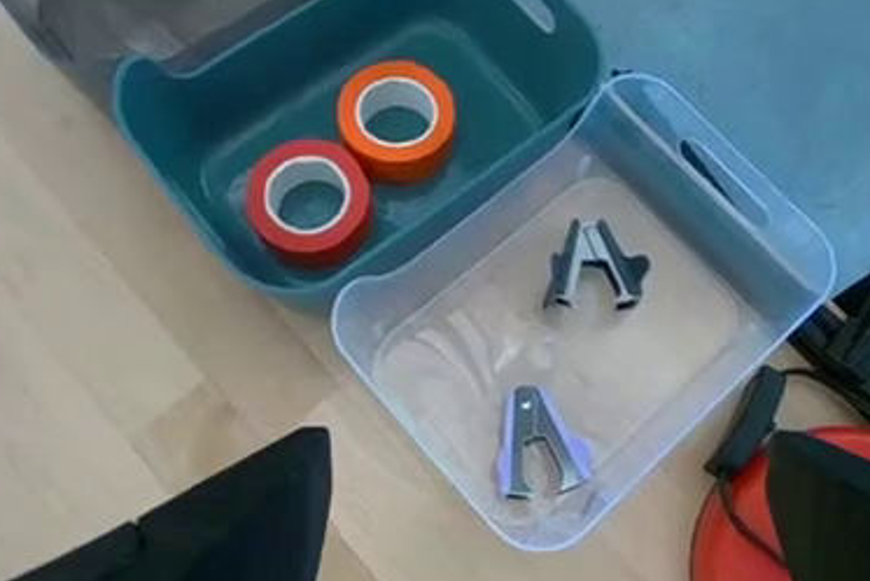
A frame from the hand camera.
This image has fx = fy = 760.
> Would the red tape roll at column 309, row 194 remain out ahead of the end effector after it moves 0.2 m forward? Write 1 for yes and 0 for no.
1
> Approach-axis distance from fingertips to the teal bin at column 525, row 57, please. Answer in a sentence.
That'd be 0.339 m.
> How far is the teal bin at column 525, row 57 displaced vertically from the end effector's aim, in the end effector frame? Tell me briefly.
Approximately 0.052 m up.
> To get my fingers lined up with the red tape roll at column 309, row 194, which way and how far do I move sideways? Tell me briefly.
Just about 0.104 m left.
